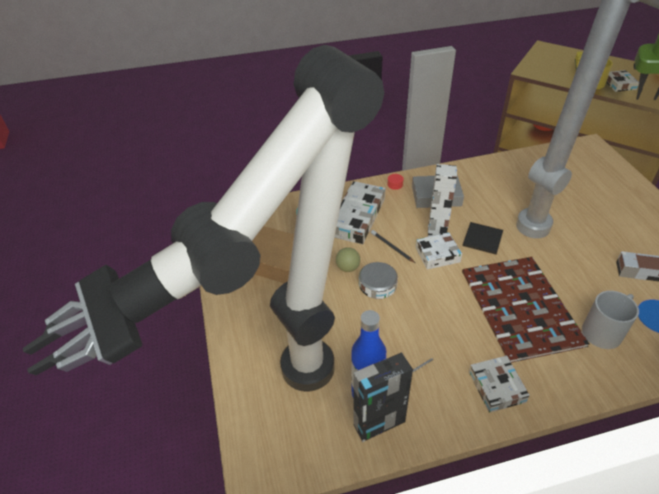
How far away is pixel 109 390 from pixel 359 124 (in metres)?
1.679

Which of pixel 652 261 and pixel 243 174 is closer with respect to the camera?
pixel 243 174

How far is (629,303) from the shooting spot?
1.049m

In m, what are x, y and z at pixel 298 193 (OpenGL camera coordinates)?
(-0.083, 0.143, -1.438)

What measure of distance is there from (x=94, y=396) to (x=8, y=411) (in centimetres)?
29.6

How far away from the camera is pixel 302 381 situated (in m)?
1.000

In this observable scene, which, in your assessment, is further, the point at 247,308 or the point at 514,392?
the point at 247,308

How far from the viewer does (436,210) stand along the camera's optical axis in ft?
4.064

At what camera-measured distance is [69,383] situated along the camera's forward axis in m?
1.989

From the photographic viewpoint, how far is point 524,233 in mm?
1293

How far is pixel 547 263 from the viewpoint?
123.4 cm

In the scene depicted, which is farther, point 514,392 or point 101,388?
point 101,388

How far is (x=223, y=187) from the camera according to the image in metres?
2.773

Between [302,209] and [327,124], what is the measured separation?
0.158m

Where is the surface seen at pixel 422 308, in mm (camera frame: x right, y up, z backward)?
(199, -132, -1153)

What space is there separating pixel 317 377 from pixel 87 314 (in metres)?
0.471

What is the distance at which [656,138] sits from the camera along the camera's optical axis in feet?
6.204
